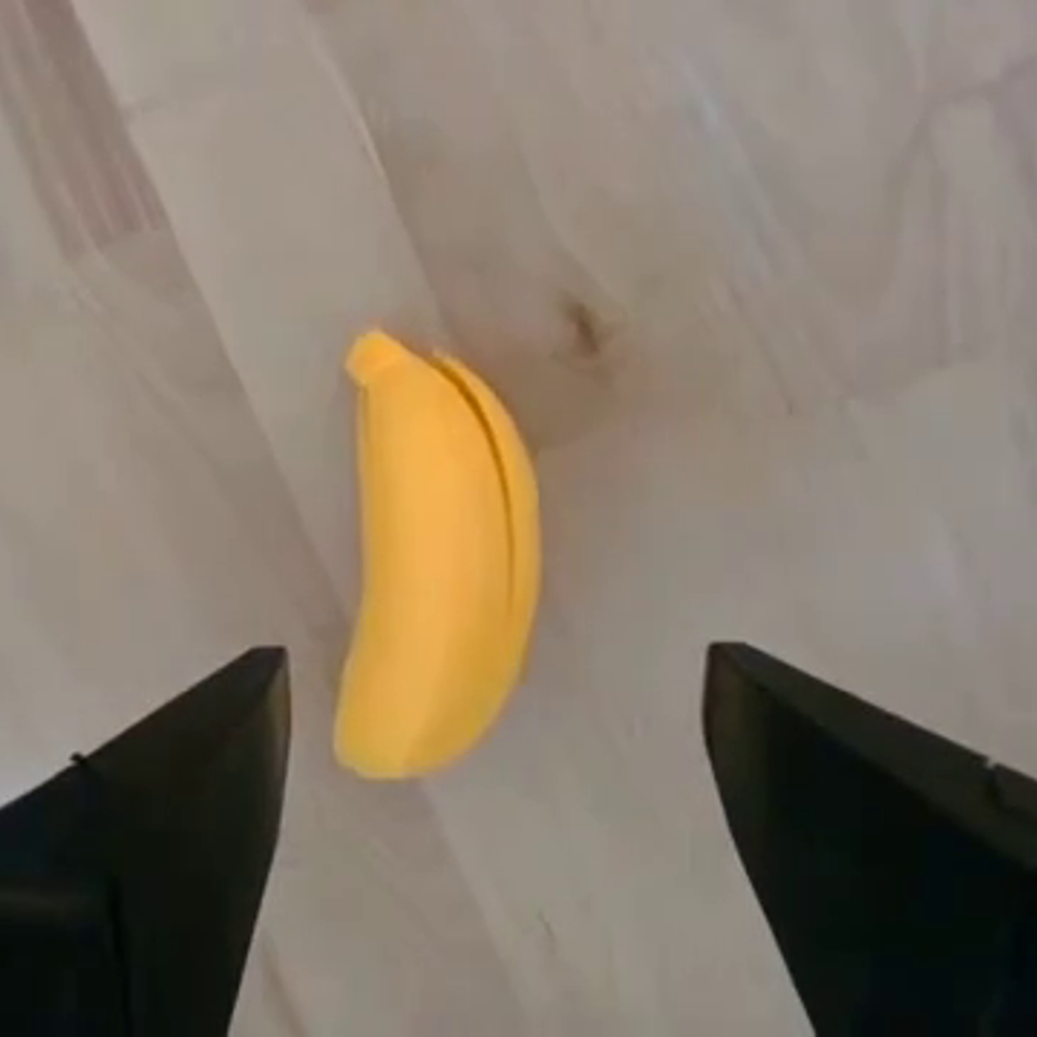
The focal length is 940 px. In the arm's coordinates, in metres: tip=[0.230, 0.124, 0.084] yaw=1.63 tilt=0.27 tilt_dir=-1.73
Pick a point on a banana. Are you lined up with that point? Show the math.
Banana: at (442, 456)
Spot straight below the gripper: (573, 483)
Error right in the picture: about -0.022 m
Error up in the picture: about 0.010 m
Picture right, in the arm's axes = (cos(yaw), sin(yaw)) = (cos(1.63), sin(1.63)) = (-0.059, 0.998)
Picture up, in the arm's axes = (-sin(yaw), cos(yaw)) = (-0.998, -0.059)
Move = error right * picture right + error up * picture up = -0.022 * (-0.059, 0.998) + 0.010 * (-0.998, -0.059) = (-0.009, -0.023) m
Goal = tip + move = (0.230, 0.124) + (-0.009, -0.023) = (0.221, 0.101) m
Length of the move = sqrt((-0.009)^2 + (-0.023)^2) = 0.025 m
Lined up (within 0.02 m)? 0.025 >= 0.02, so no
